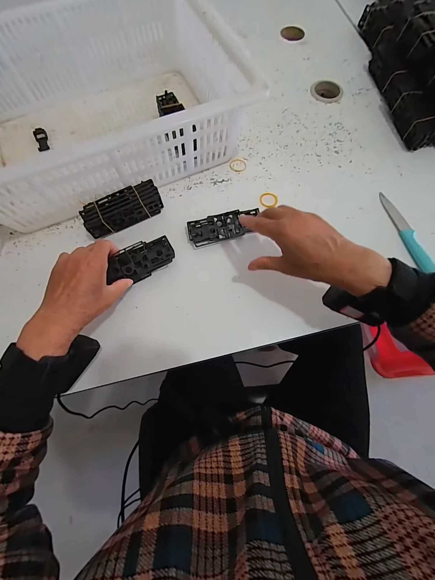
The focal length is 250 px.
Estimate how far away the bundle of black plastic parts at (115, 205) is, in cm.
41.8
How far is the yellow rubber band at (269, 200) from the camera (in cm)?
44.6
